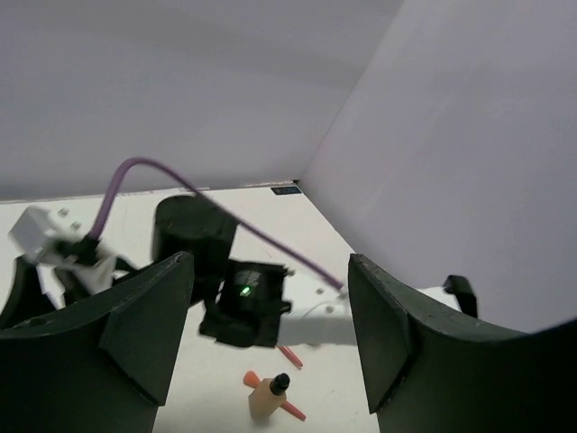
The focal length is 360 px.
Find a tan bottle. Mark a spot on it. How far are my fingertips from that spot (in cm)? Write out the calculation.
Where the fingertips would meet: pixel (268, 260), depth ≈ 14.9 cm
Tan bottle: pixel (269, 394), depth ≈ 50.5 cm
Forward = object depth − fingertip depth = 50.5 − 14.9 = 35.6 cm
Right of the fingertips ≈ -1.3 cm
Down from the fingertips ≈ 23.4 cm
Straight-line distance = √(forward² + right² + down²) = √(35.6² + (-1.3)² + 23.4²) = 42.6 cm
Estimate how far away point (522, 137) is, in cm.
71.4
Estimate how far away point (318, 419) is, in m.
0.58
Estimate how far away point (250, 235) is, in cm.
83.8
